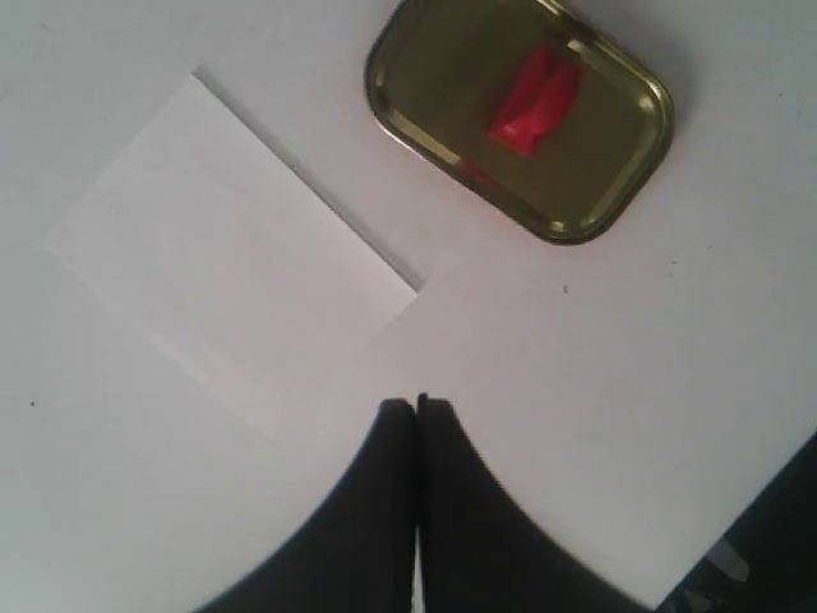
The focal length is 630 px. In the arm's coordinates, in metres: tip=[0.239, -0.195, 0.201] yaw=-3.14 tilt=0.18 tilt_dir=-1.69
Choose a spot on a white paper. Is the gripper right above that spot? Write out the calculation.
White paper: at (197, 235)
Going straight down, the gripper lands at: (401, 276)
Error right in the image ~ -0.095 m
Error up in the image ~ 0.019 m
Image right, in the arm's axes = (cos(yaw), sin(yaw)) = (cos(-3.14), sin(-3.14)) = (-1.000, -0.002)
Image up, in the arm's axes = (-sin(yaw), cos(yaw)) = (0.002, -1.000)
Move = error right * image right + error up * image up = -0.095 * (-1.000, -0.002) + 0.019 * (0.002, -1.000) = (0.095, -0.019) m
Target = tip + move = (0.239, -0.195) + (0.095, -0.019) = (0.334, -0.214) m
Distance to move = sqrt(0.095**2 + (-0.019)**2) = 0.097 m
Lined up (within 0.02 m)? 0.097 >= 0.02, so no
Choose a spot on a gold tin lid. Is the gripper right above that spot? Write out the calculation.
Gold tin lid: at (447, 60)
Going straight down, the gripper lands at: (401, 276)
Error right in the image ~ 0.019 m
Error up in the image ~ 0.097 m
Image right, in the arm's axes = (cos(yaw), sin(yaw)) = (cos(-3.14), sin(-3.14)) = (-1.000, -0.002)
Image up, in the arm's axes = (-sin(yaw), cos(yaw)) = (0.002, -1.000)
Move = error right * image right + error up * image up = 0.019 * (-1.000, -0.002) + 0.097 * (0.002, -1.000) = (-0.019, -0.097) m
Target = tip + move = (0.239, -0.195) + (-0.019, -0.097) = (0.220, -0.292) m
Distance to move = sqrt((-0.019)**2 + (-0.097)**2) = 0.099 m
Lined up (within 0.02 m)? 0.099 >= 0.02, so no
